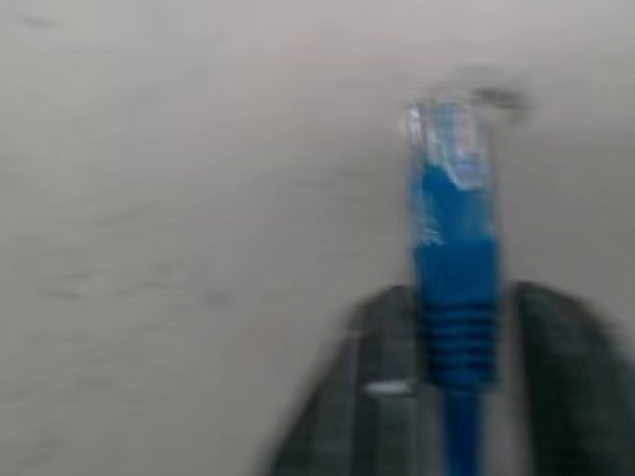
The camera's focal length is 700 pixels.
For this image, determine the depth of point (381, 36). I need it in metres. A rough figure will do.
around 0.11 m
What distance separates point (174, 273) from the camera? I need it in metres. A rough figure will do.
around 0.10 m
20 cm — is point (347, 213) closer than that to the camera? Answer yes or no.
yes
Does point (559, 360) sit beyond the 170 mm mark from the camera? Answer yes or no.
no
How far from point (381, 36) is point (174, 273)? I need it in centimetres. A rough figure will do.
around 5 cm
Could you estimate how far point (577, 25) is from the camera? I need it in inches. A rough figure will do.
around 4 in
